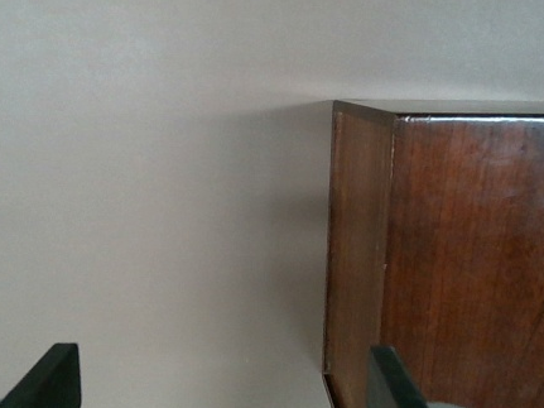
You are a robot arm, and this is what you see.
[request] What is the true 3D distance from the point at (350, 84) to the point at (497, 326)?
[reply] 0.294 meters.
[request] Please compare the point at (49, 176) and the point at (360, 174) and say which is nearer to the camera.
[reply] The point at (360, 174).
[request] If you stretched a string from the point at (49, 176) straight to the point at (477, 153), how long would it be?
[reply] 0.445 meters.
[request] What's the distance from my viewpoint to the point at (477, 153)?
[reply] 0.359 meters.
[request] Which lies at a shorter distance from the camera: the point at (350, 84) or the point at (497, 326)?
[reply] The point at (497, 326).
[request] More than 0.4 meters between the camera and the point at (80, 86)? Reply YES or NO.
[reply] YES.
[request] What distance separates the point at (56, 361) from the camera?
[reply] 0.134 meters.
